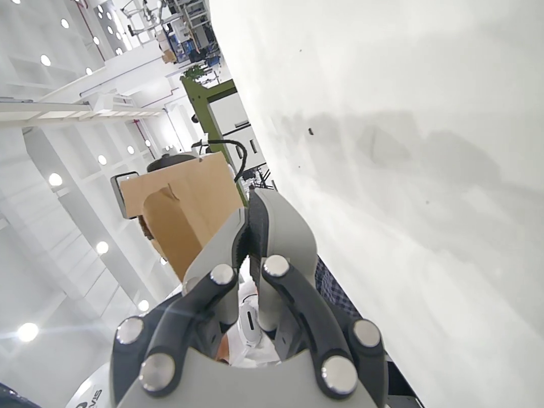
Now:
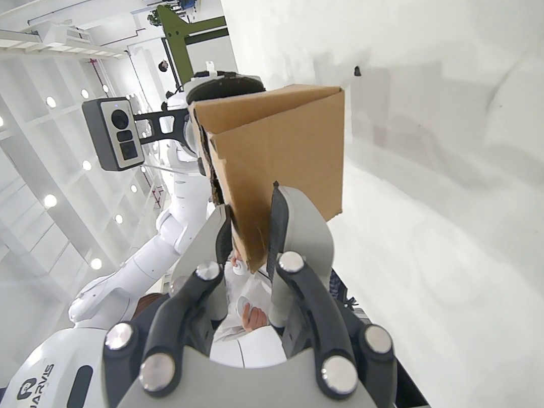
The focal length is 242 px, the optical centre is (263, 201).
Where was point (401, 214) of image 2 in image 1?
[366, 238]
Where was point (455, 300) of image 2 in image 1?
[414, 311]
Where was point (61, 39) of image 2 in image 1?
[108, 105]
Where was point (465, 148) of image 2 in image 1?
[376, 185]
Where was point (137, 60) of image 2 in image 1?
[173, 115]
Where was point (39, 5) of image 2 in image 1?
[88, 79]
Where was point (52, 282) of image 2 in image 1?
[104, 323]
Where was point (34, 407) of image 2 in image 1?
out of view
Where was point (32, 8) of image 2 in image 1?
[82, 83]
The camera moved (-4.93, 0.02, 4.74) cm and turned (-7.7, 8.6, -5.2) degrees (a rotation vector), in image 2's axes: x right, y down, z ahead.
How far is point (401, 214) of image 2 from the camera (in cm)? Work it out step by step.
Match in image 1: (366, 238)
Lens distortion: small
Corrected for the turn = (366, 238) rotated by (7.7, -8.6, 5.2) degrees = (322, 211)
Shift in x = 322 - 401 = -79 px
Pixels from centre = 322 - 263 = 59 px
Depth = (focal length * move right - pixels from centre * move ahead) / shift = (242 * (-4.93) - 59 * 4.74) / (-79) = (-1193.06 - 279.66) / (-79) = -1472.72 / (-79) = 18.6 cm
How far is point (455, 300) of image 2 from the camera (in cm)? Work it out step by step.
Match in image 1: (414, 311)
Lens distortion: too large to triangulate
Estimated depth ~ 15.3 cm
